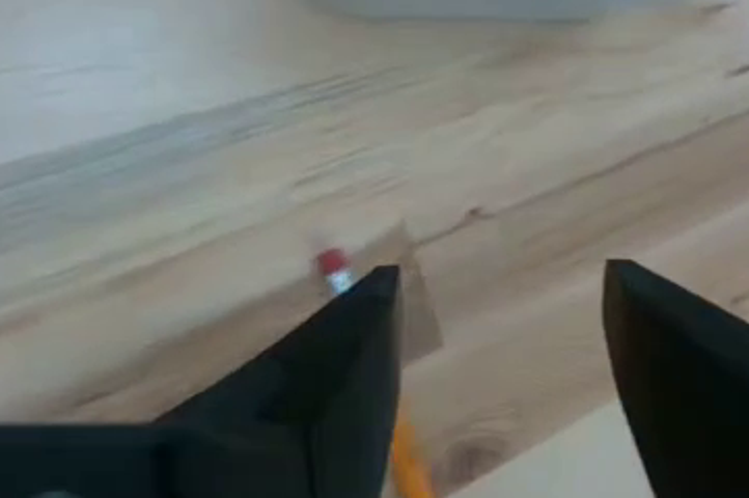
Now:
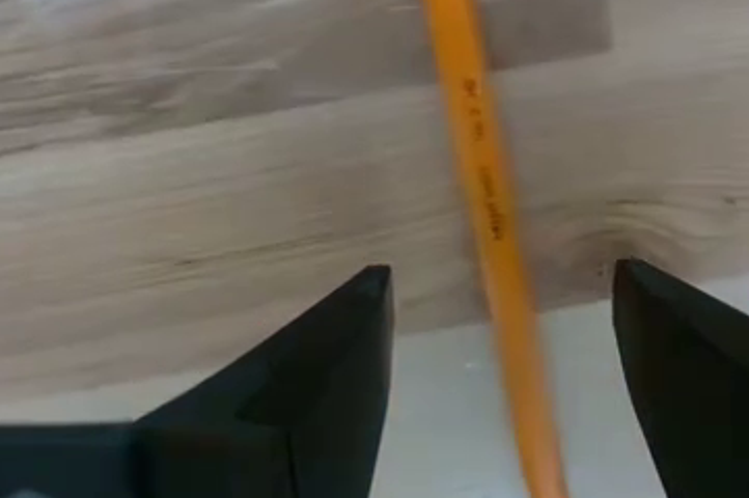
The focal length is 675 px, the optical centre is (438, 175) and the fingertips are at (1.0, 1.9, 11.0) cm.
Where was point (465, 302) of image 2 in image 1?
out of view
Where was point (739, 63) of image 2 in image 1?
[505, 336]
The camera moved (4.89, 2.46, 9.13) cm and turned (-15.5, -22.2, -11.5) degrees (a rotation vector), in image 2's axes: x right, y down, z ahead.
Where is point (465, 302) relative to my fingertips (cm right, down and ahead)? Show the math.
Match in image 1: out of view, so can't triangulate
Depth ≈ 12.0 cm
Right of the camera = (x − centre x) × depth ÷ focal length = (465 − 438) × 12.0 ÷ 675 = 0.5 cm
Down from the camera = (y − centre y) × depth ÷ focal length = (302 − 175) × 12.0 ÷ 675 = 2.3 cm
Offset = (right, down, depth) − fingertips = (0.5, 2.3, 12.0) − (1.0, 1.9, 11.0) = (-0.5, 0.4, 1.0) cm
Would the fingertips close on that exact spot? maybe
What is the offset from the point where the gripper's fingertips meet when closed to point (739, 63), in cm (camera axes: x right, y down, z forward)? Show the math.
Match in image 1: (505, 336)
Lens distortion: small
Corrected for the turn = (505, 336) rotated by (15.5, 22.2, 11.5) degrees = (768, 196)
Shift in y = 196 − 63 = 133 px
Pixels from centre = 196 − 175 = 21 px
Depth = (focal length × move down − pixels from centre × move ahead) ÷ shift = (675 × 2.46 − 21 × 9.13) ÷ 133 = (1660.5 − 191.73) ÷ 133 = 1468.77 ÷ 133 = 11.0 cm
Right of the camera = (x − centre x) × depth ÷ focal length = (739 − 438) × 11.0 ÷ 675 = 4.9 cm
Down from the camera = (y − centre y) × depth ÷ focal length = (63 − 175) × 11.0 ÷ 675 = -1.8 cm
Offset = (right, down, depth) − fingertips = (4.9, -1.8, 11.0) − (1.0, 1.9, 11.0) = (3.9, -3.7, 0.0) cm
Would the fingertips close on that exact spot? no
